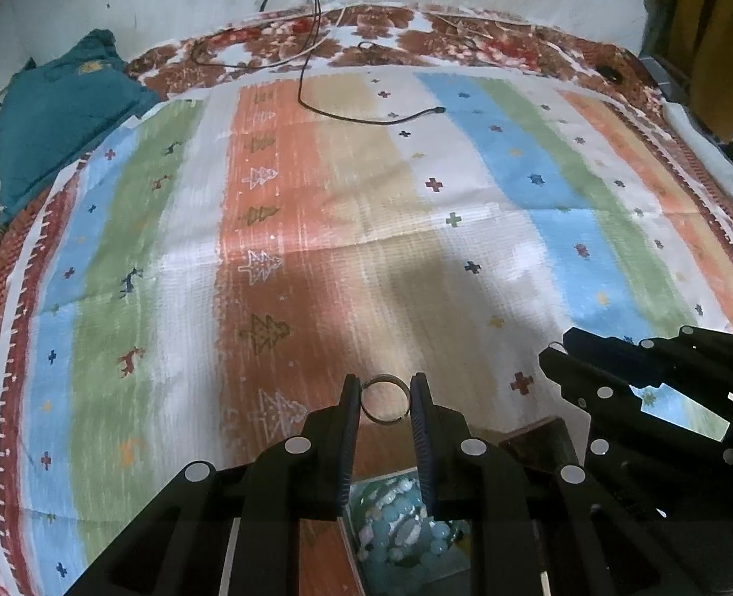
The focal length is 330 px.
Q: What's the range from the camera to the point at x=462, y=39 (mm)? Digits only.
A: 596
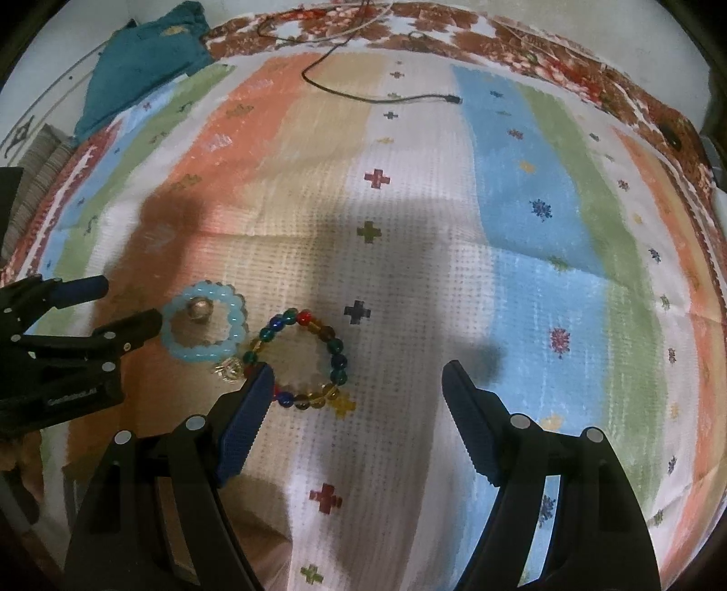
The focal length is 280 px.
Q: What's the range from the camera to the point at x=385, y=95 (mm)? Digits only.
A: 267
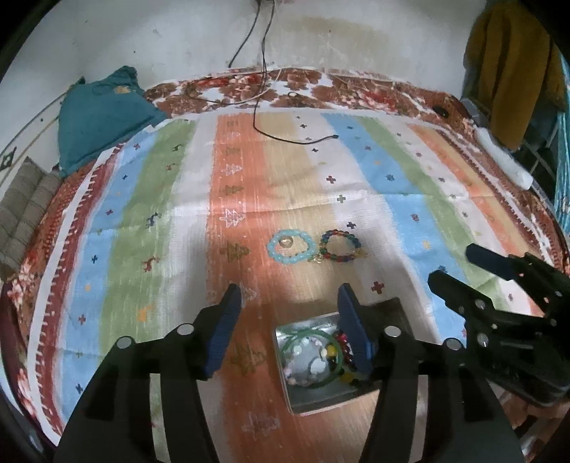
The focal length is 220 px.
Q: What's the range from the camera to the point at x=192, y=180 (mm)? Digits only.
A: 387
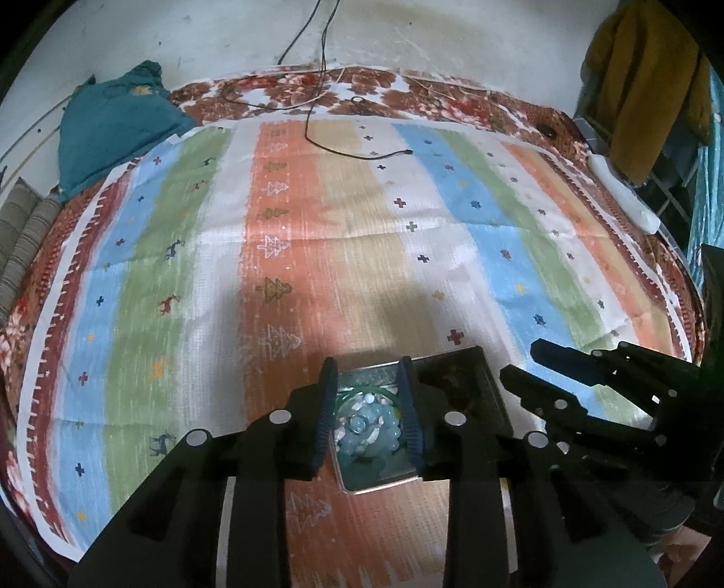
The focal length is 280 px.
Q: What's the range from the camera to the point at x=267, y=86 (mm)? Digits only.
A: 620
